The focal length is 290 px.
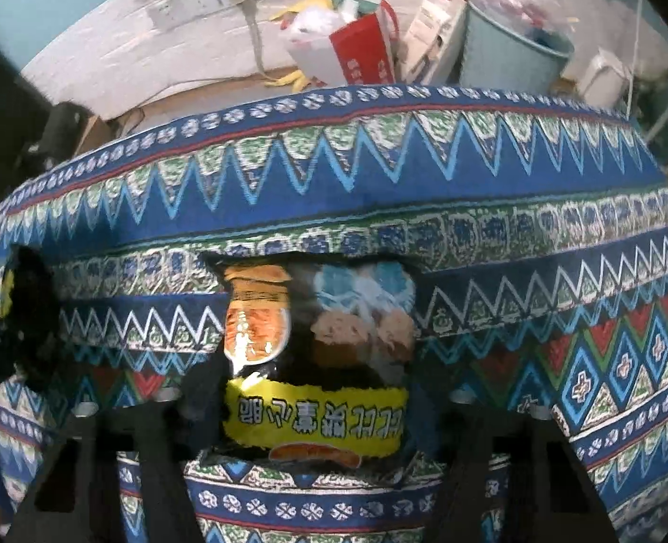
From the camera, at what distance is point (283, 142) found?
0.133 m

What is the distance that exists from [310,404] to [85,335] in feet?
0.518

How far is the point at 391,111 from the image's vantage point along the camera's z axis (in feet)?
0.417

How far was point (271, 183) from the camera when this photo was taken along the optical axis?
134 millimetres

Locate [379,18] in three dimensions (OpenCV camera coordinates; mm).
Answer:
(86, -423, 352)

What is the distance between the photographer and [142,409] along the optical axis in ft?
0.202

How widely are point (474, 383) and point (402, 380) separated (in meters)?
0.052

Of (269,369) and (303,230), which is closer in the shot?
(269,369)

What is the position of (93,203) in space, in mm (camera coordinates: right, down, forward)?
(-158, -45, 142)

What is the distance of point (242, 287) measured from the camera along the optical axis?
90mm

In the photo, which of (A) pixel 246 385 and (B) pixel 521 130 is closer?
(A) pixel 246 385

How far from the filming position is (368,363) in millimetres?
87

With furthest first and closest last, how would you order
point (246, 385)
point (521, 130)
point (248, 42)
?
1. point (248, 42)
2. point (521, 130)
3. point (246, 385)

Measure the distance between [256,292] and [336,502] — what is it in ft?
0.358

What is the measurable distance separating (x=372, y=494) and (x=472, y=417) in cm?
7.9

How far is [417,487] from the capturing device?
0.350 feet

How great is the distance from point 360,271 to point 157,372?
0.119 metres

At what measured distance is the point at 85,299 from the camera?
137mm

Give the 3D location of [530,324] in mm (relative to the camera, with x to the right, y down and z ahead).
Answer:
(96, 26, 117)

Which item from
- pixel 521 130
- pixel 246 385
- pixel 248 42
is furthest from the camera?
pixel 248 42

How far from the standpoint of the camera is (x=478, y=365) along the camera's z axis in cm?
11.8

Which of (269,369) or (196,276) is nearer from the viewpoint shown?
(269,369)

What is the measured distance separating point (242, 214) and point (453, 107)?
0.121m
